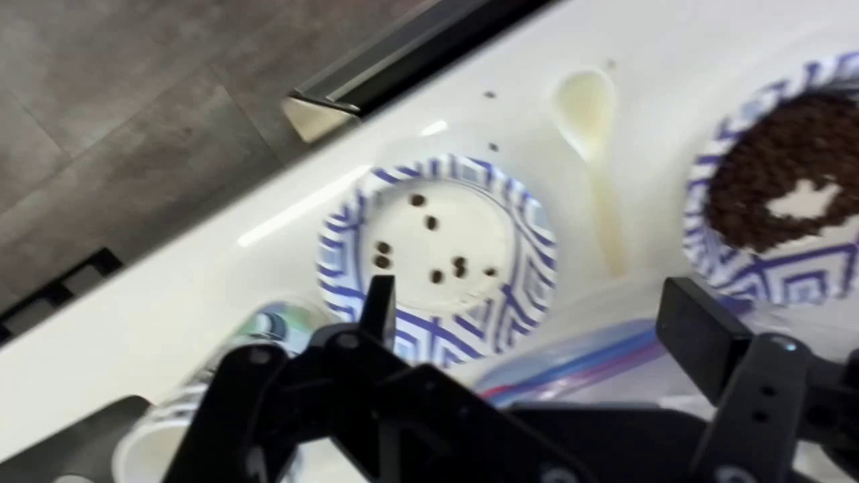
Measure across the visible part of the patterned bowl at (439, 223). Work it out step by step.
True size ≈ 14.0 cm
Edge pixels: (348, 198), (540, 320)
Apparent size = sqrt((540 - 348)^2 + (320 - 198)^2) = 227 px
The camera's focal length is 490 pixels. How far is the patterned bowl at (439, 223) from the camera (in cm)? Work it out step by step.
Depth = focal length * true size / apparent size = 490 * 14.0 / 227 = 30.2 cm
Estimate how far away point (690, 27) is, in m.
0.28
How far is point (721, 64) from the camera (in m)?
0.29
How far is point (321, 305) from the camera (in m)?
0.37
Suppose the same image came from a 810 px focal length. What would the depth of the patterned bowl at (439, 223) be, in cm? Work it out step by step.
Depth = focal length * true size / apparent size = 810 * 14.0 / 227 = 50.0 cm
